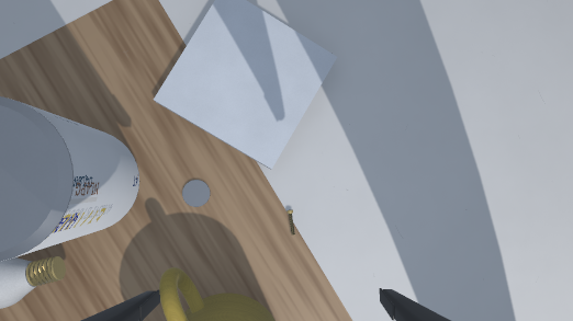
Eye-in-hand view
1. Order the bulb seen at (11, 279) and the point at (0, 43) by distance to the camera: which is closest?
the bulb seen at (11, 279)
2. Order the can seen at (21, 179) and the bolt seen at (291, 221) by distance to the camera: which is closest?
the can
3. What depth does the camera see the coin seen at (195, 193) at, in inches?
around 10.5 inches
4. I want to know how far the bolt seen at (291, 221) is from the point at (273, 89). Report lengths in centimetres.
around 10.1 centimetres
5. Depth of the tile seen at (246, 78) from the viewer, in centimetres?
around 27.0 centimetres
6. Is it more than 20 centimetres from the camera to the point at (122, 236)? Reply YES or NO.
YES
